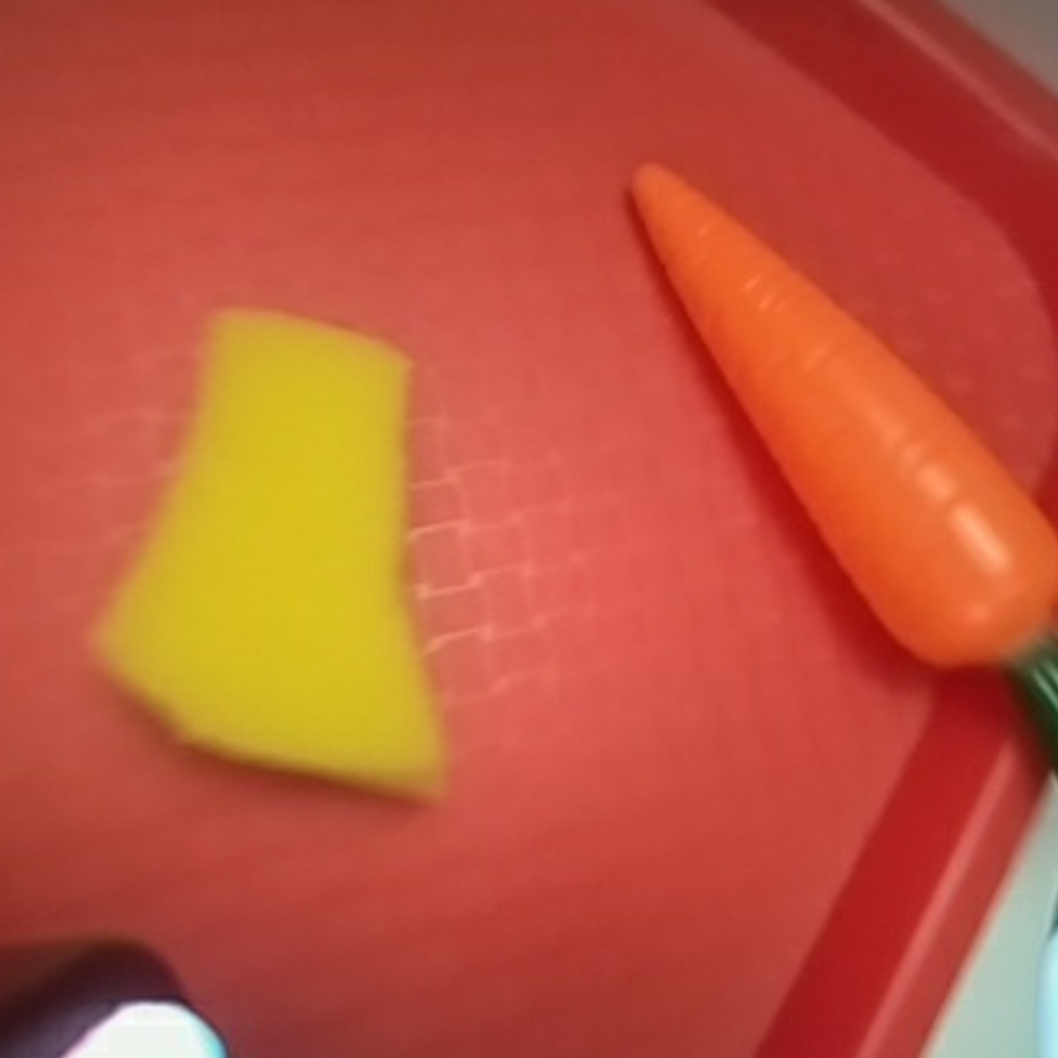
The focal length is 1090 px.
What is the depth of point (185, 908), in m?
0.155
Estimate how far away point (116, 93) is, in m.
0.165
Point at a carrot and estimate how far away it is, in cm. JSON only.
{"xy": [928, 522], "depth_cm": 16.8}
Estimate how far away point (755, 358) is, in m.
0.177
